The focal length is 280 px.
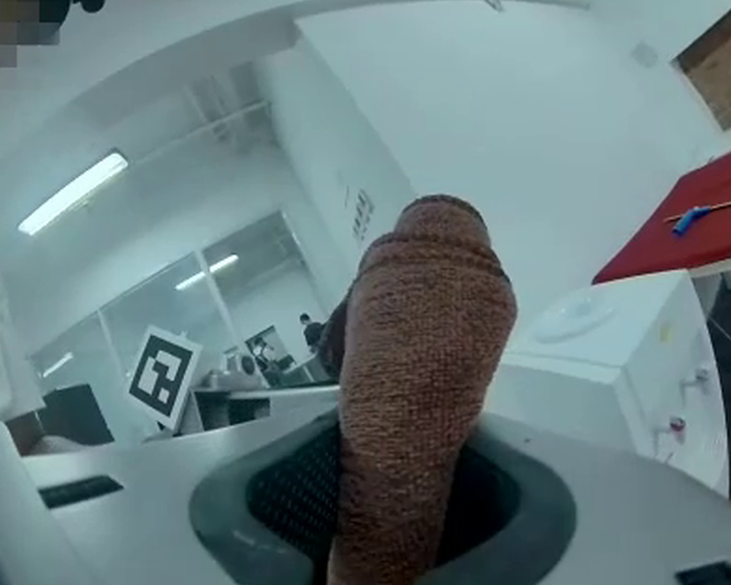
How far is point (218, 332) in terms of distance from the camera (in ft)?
8.32

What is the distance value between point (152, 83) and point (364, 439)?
133.8 centimetres

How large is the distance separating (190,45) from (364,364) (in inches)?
49.55

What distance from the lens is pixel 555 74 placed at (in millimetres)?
908

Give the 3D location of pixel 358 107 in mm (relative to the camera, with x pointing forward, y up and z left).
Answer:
(761, 563, 27)

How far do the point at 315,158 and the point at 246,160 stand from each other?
152.8cm

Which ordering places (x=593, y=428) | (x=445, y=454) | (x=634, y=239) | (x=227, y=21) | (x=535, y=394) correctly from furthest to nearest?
1. (x=634, y=239)
2. (x=227, y=21)
3. (x=535, y=394)
4. (x=593, y=428)
5. (x=445, y=454)

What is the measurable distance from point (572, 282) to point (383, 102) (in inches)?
32.59

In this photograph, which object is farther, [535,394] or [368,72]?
[368,72]

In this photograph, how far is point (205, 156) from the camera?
260.4 centimetres

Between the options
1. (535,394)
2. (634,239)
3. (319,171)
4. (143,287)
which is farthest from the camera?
(143,287)

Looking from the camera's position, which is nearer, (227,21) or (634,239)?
(227,21)

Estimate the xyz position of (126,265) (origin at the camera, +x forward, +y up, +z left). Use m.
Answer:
(2.429, 0.222, 2.435)

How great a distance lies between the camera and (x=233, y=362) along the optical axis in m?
0.26

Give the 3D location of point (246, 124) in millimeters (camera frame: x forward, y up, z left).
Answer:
(2584, 1740, 1288)

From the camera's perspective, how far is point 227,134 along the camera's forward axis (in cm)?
252.0

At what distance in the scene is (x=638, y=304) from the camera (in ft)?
1.09

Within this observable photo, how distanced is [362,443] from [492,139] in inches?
39.20

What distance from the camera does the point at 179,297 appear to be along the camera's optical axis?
2517 mm

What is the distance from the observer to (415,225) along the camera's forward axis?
0.296 feet

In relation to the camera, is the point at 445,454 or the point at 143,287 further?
the point at 143,287

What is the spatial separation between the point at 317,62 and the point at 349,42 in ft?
0.46

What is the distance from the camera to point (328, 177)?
1546mm
